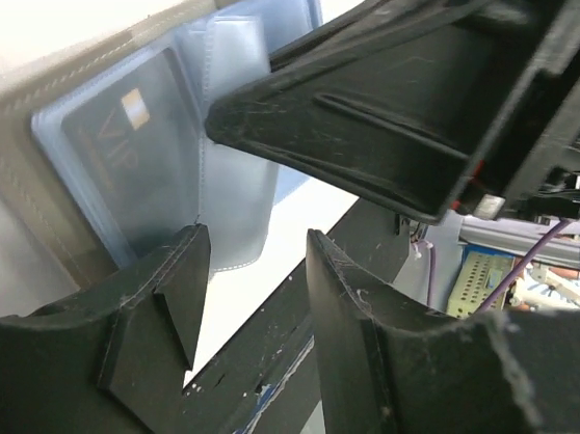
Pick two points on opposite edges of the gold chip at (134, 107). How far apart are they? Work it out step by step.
Real span ≈ 1.2 cm
Edge pixels: (128, 92), (142, 124)
Span in the image = √((142 - 128)² + (124 - 92)²) = 35 px
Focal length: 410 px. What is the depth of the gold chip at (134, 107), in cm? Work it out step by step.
Distance = focal length · real span / span in the image = 410 · 1.2 / 35 = 14.1 cm
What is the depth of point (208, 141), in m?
0.141
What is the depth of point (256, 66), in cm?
12.8
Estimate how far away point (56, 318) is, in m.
0.065
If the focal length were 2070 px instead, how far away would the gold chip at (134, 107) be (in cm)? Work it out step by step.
Distance = focal length · real span / span in the image = 2070 · 1.2 / 35 = 71.0 cm
